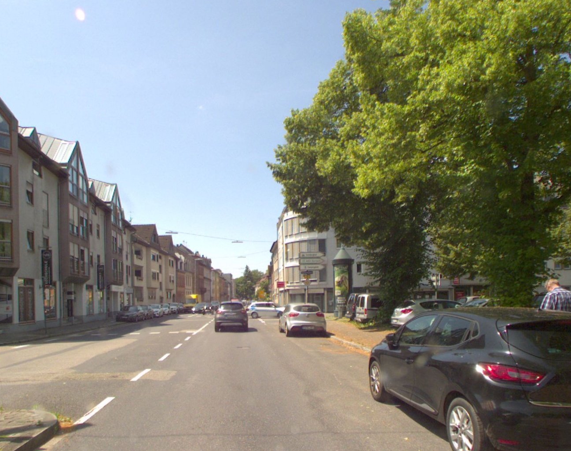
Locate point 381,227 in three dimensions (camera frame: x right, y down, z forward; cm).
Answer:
(430, 22, 2070)

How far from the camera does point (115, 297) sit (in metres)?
43.9

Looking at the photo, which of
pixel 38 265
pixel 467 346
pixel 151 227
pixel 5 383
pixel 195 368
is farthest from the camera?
pixel 151 227

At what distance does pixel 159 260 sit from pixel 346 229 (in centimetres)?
4726

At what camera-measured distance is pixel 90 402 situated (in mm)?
5882

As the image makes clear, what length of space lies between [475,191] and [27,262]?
22.6m

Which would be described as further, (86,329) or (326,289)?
(326,289)

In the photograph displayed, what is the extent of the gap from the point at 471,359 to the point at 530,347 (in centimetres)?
46

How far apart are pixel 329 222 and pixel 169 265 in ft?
181

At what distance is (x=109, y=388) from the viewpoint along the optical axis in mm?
6938

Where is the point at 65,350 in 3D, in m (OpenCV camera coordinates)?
(-7.52, 4.16, 13.29)

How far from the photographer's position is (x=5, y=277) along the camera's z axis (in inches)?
811

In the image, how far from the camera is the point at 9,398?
20.2ft

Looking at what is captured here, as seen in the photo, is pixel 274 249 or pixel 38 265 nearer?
pixel 38 265

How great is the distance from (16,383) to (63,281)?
2305 cm

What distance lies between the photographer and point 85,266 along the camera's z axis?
31862mm

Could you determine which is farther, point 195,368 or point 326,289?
point 326,289

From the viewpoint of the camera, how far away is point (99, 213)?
127 ft

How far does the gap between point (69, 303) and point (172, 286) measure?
1700 inches

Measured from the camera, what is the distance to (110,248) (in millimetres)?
40252

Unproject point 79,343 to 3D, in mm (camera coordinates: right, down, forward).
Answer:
(-8372, 4658, 15916)

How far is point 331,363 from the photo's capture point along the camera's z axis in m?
10.3

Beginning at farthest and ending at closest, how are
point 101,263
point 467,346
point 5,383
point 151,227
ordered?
point 151,227 > point 101,263 > point 5,383 > point 467,346
